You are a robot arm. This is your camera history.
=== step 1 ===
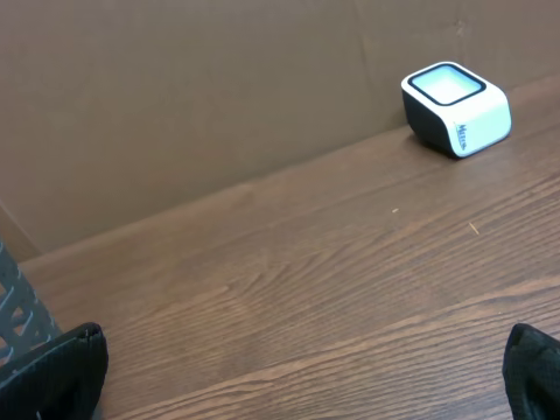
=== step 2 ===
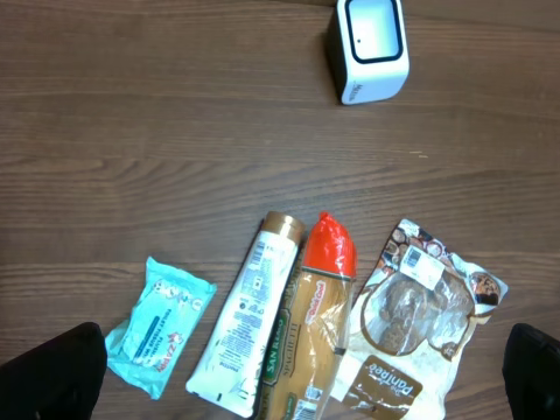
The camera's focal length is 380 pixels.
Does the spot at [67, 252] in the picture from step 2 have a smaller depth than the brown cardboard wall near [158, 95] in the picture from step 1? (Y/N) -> Y.
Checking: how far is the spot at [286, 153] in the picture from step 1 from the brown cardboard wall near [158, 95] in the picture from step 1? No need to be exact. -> 220 mm.
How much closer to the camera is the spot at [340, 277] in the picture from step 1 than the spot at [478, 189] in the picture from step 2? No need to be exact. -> 161 mm.
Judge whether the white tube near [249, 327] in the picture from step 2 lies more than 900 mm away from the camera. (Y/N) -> N.
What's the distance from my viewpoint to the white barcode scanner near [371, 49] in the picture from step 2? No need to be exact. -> 476 mm.
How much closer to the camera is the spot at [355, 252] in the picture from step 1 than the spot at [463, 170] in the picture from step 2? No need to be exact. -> 143 mm.
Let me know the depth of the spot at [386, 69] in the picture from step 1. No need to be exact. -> 577 mm.
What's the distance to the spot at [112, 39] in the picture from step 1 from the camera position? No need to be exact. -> 553 mm.
